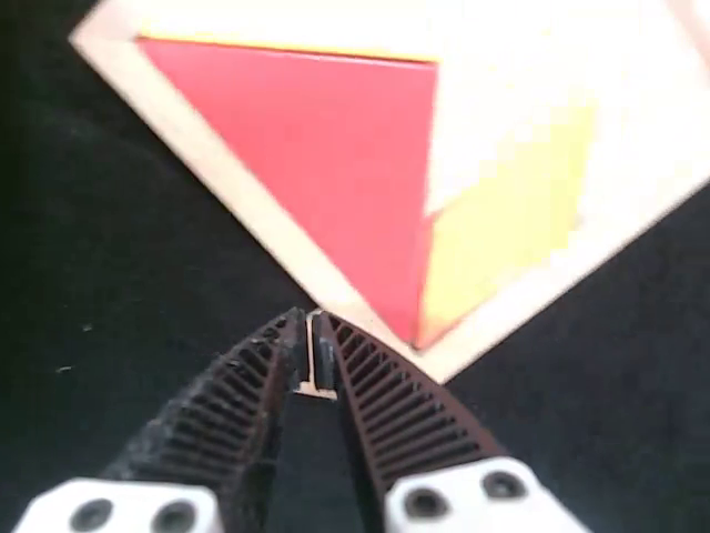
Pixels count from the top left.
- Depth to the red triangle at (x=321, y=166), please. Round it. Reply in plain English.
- About 5 inches.
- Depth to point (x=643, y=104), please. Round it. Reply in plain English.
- About 5 inches.
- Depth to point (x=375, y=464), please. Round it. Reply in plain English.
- About 3 inches.
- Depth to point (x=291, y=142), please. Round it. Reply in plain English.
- About 5 inches.
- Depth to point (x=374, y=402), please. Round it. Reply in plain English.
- About 4 inches.
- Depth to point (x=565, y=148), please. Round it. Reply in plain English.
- About 5 inches.
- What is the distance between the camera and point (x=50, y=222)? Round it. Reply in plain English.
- Point (x=50, y=222) sits about 5 inches away.
